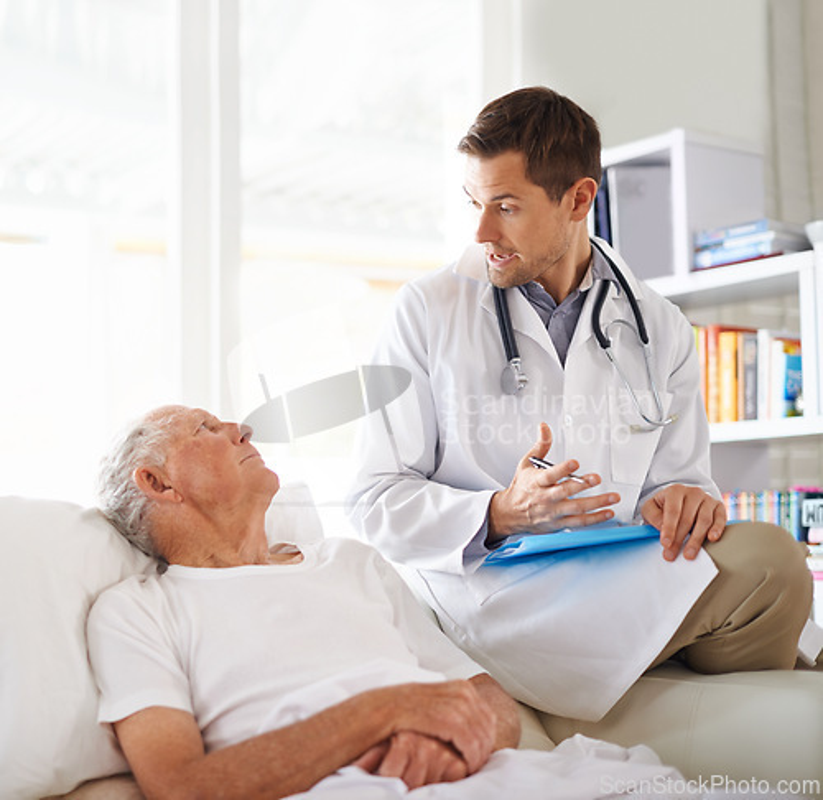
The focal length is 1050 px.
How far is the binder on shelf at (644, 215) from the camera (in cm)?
283.8
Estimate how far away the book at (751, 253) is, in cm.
265.2
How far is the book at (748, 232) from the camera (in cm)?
264.9
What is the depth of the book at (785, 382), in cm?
260.7
